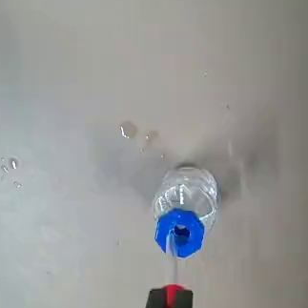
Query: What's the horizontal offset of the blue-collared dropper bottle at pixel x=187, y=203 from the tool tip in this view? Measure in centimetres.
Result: 0.4 right
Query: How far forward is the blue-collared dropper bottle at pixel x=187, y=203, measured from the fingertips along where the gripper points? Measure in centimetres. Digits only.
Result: 13.0
